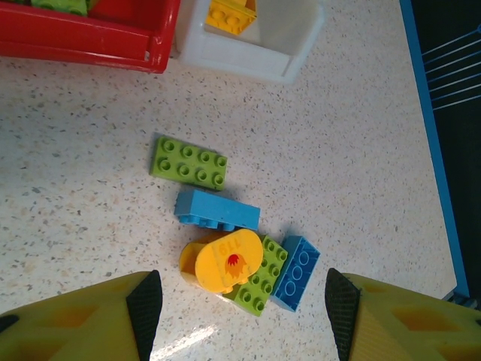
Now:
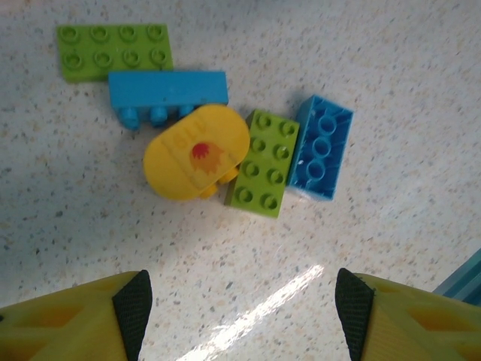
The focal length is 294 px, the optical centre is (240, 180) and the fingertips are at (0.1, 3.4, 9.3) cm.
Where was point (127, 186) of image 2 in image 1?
[163, 264]
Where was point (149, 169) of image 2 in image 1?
[200, 265]
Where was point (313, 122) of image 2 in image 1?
[296, 254]
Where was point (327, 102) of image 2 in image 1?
[308, 243]
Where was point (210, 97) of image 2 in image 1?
[247, 224]
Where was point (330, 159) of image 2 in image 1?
[300, 282]
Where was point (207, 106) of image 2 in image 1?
[245, 230]
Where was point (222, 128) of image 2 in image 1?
[249, 248]
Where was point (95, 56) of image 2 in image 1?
[181, 167]
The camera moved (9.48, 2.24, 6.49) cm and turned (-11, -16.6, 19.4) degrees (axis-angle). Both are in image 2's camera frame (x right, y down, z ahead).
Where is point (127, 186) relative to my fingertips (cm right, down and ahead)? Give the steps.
In image 1: (163, 264)
Lens distortion: small
With the camera's turn undone = (163, 264) rotated by (11, 16.6, -19.4) degrees = (271, 210)
Parallax in x = 271 − 127 = 144 px
Pixels from centre = 271 − 240 = 31 px
Depth = (focal length × move right − pixels from centre × move ahead) / parallax = (294 × 9.48 − 31 × 6.49) / 144 = (2787.12 − 201.19) / 144 = 2585.93 / 144 = 18.0 cm
Right of the camera = (x − centre x) × depth / focal length = (127 − 240) × 18.0 / 294 = -6.9 cm
Down from the camera = (y − centre y) × depth / focal length = (186 − 180) × 18.0 / 294 = 0.4 cm
From the fingertips = (right, down, depth) − fingertips = (-6.9, 0.4, 18.0) − (0.1, 3.4, 9.3) = (-7.0, -3.0, 8.7) cm
Between the fingers? no
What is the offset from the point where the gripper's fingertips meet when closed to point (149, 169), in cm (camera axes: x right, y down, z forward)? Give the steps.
In image 1: (200, 265)
Lens distortion: small
With the camera's turn undone = (200, 265) rotated by (11, 16.6, -19.4) degrees = (305, 202)
Parallax in x = 305 − 149 = 156 px
Pixels from centre = 305 − 240 = 65 px
Depth = (focal length × move right − pixels from centre × move ahead) / parallax = (294 × 9.48 − 65 × 6.49) / 156 = (2787.12 − 421.85) / 156 = 2365.27 / 156 = 15.2 cm
Right of the camera = (x − centre x) × depth / focal length = (149 − 240) × 15.2 / 294 = -4.7 cm
Down from the camera = (y − centre y) × depth / focal length = (169 − 180) × 15.2 / 294 = -0.6 cm
From the fingertips = (right, down, depth) − fingertips = (-4.7, -0.6, 15.2) − (0.1, 3.4, 9.3) = (-4.8, -4.0, 5.9) cm
Between the fingers? no
